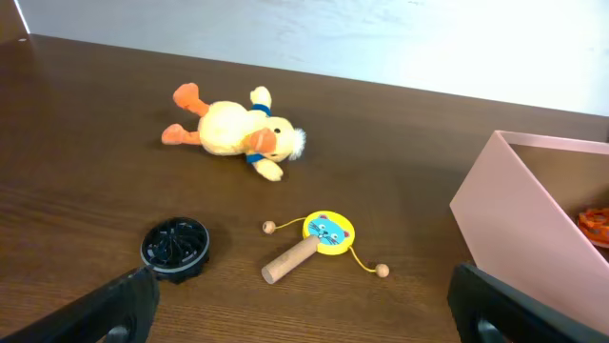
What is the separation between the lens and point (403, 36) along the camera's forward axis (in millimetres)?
547

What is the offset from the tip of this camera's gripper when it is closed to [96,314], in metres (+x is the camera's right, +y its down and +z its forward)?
(-0.046, -0.002, -0.027)

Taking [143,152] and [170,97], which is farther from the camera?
[170,97]

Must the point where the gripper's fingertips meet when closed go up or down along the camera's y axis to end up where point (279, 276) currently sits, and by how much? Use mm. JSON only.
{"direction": "down", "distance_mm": 50}

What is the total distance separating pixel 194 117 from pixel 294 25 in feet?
0.85

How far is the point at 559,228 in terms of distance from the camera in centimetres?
20.8

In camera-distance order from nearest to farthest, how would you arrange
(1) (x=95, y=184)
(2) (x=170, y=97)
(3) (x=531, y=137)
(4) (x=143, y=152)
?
1. (3) (x=531, y=137)
2. (1) (x=95, y=184)
3. (4) (x=143, y=152)
4. (2) (x=170, y=97)

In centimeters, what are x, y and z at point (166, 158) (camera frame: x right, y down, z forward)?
(-16.0, -1.6, 35.5)

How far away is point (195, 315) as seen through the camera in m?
0.23

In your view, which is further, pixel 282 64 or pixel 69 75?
pixel 282 64

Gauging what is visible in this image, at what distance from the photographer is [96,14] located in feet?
1.83

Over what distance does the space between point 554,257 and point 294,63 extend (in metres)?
0.50

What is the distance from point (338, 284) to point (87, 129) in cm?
35.4

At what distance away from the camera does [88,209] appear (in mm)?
287

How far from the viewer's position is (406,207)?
343mm

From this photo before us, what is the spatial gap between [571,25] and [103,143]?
737mm

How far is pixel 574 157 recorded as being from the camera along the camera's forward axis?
0.29 m

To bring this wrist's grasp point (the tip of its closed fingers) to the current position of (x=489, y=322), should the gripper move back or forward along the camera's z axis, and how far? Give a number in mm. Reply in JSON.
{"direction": "back", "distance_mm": 19}

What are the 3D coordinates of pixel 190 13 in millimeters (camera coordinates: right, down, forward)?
(-205, -282, 547)

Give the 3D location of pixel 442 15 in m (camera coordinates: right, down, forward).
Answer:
(0.233, -0.266, 0.522)

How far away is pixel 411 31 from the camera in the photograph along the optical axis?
541 millimetres

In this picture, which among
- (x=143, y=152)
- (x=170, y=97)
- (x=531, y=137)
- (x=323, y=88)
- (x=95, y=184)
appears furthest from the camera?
(x=323, y=88)

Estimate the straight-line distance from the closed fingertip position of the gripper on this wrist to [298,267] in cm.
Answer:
17.8

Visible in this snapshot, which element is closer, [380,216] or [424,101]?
[380,216]

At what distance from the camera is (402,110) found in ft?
1.72

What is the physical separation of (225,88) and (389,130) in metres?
0.27

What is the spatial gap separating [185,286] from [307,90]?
1.280 ft
